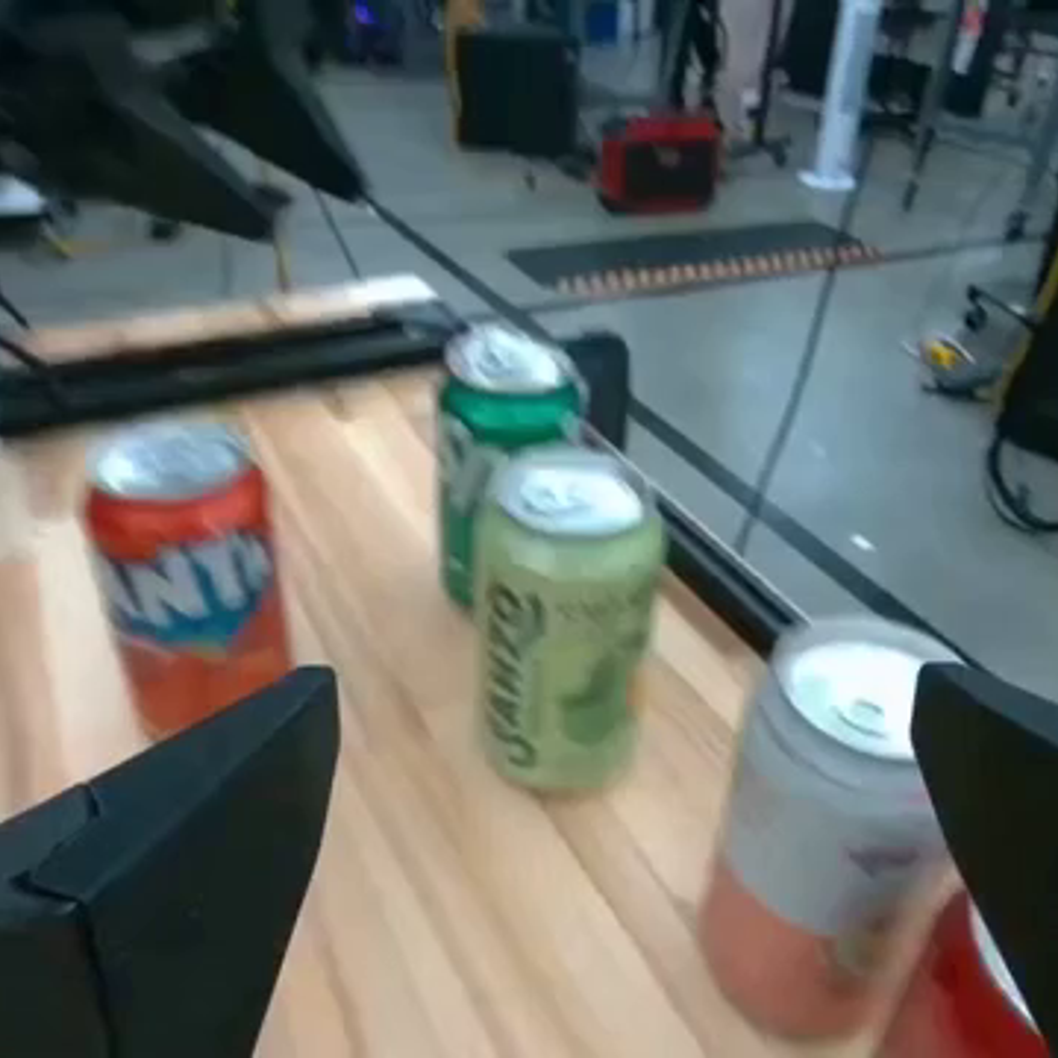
Q1. The green can located at <571, 539> wider than 0.09 m? (Y/N)
A1. N

Q2. Someone wants to drag the green can located at <571, 539> to the red can located at <180, 530>. Do they drag it right or left in the picture?
A2. Left

